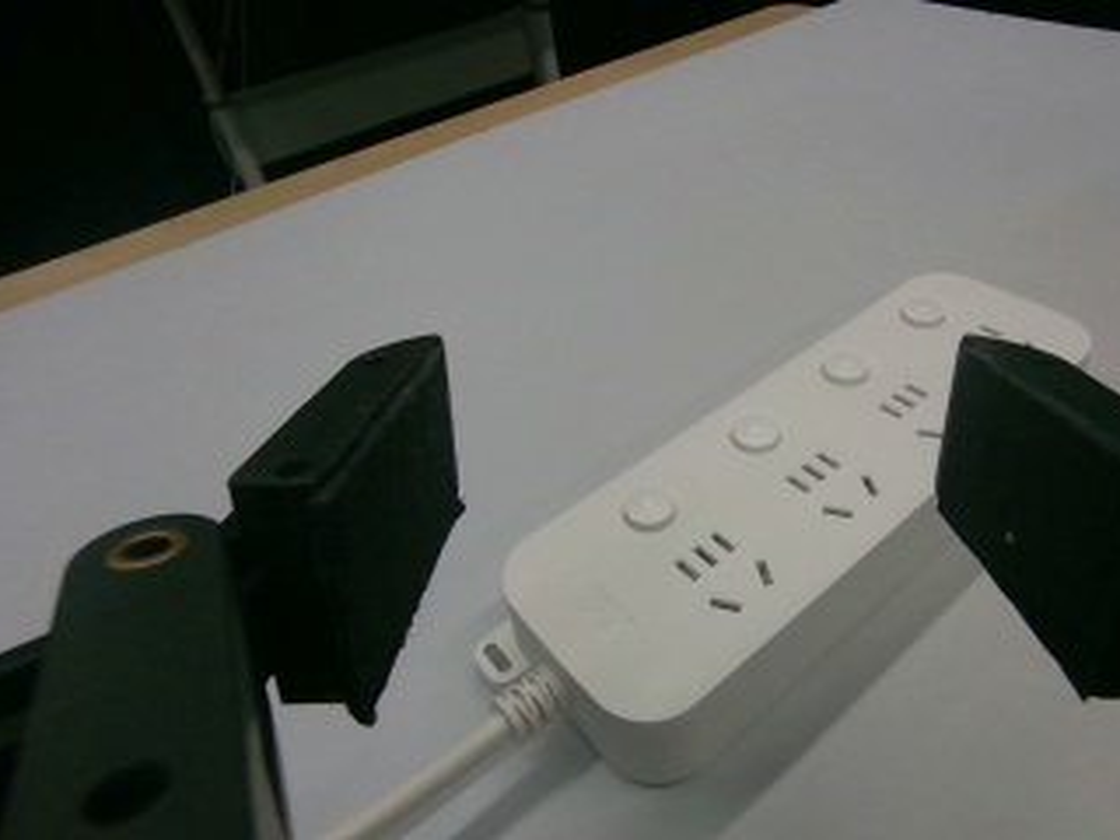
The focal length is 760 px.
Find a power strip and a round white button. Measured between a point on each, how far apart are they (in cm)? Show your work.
Power strip: pixel (705, 572), depth ≈ 20.1 cm
Round white button: pixel (754, 432), depth ≈ 23.5 cm
Offset across the image ≈ 4.0 cm
Depth offset = 23.5 - 20.1 = 3.4 cm
Straight-line distance = √(offset across the image² + depth offset²) = √(4.0² + 3.4²) = 5.2 cm
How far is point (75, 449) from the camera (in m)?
0.311
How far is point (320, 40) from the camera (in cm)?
173.7
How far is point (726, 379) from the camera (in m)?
0.303
